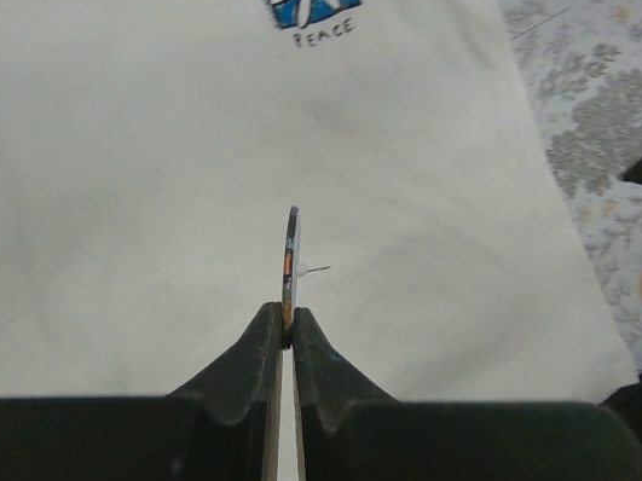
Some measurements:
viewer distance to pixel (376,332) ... 0.36 metres
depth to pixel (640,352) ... 0.45 metres
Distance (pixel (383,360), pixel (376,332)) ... 0.02 metres
